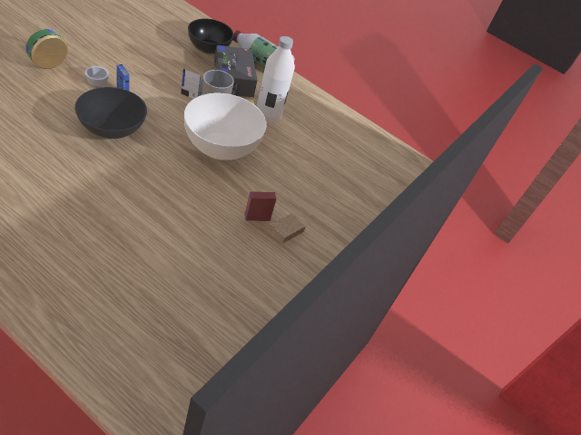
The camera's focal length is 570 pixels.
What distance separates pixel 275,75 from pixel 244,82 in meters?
0.135
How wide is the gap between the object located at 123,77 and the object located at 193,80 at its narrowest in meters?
0.123
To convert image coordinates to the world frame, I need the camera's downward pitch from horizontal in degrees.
46
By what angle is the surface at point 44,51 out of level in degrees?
90
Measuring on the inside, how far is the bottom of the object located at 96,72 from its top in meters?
0.021
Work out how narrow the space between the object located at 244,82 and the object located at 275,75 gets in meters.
0.035
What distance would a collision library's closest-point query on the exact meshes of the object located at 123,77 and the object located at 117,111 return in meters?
0.026
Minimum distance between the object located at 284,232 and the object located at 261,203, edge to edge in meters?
0.016
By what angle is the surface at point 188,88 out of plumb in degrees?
0
